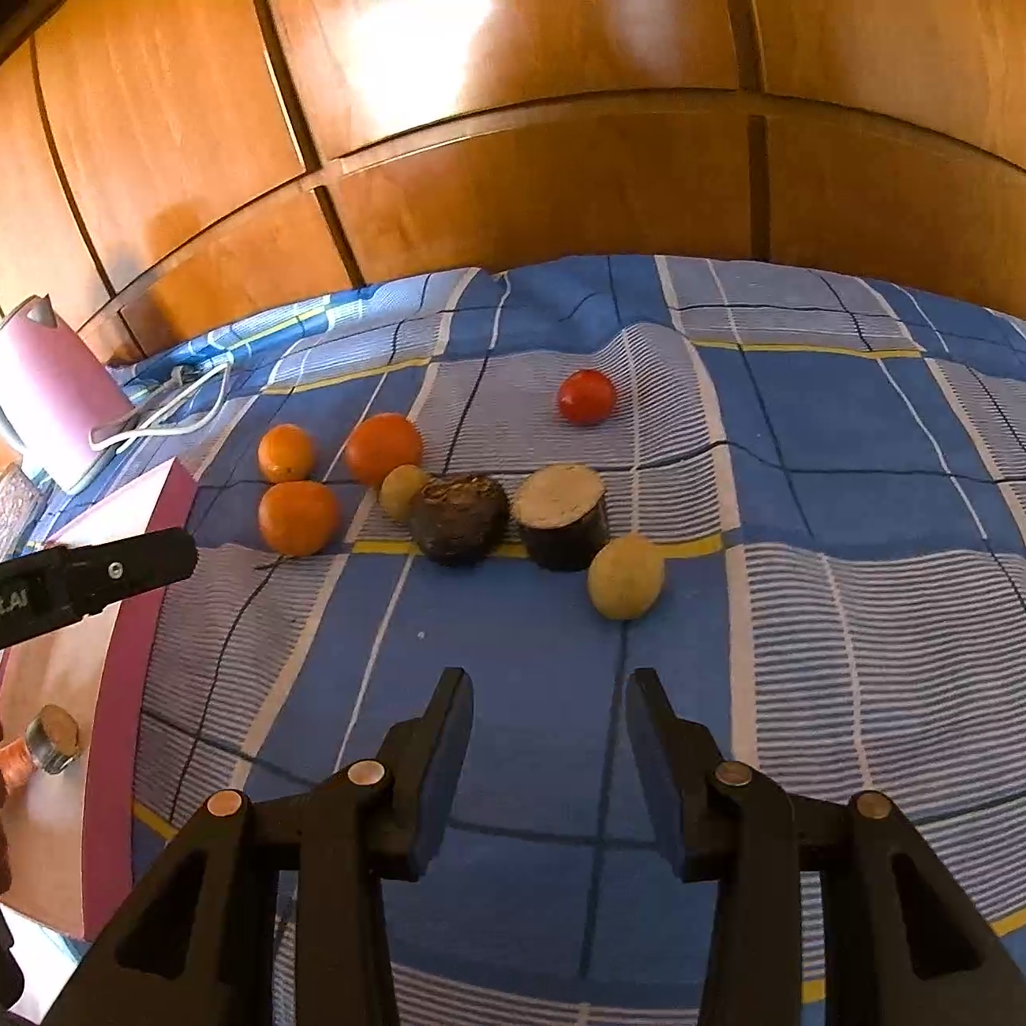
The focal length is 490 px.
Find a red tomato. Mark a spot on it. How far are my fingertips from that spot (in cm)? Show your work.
Where the fingertips would meet: pixel (552, 684), depth ≈ 12.9 cm
Red tomato: pixel (587, 397), depth ≈ 22.9 cm
Ahead = object depth - fingertip depth = 22.9 - 12.9 = 10.0 cm
Right of the fingertips ≈ 1.8 cm
Down from the fingertips ≈ -11.1 cm
Distance = √(ahead² + right² + down²) = √(10.0² + 1.8² + (-11.1)²) = 15.0 cm
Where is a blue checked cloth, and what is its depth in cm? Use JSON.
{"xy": [929, 564], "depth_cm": 15.2}
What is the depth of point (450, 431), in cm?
25.7
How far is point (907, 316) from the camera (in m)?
0.258
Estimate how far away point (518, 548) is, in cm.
19.8
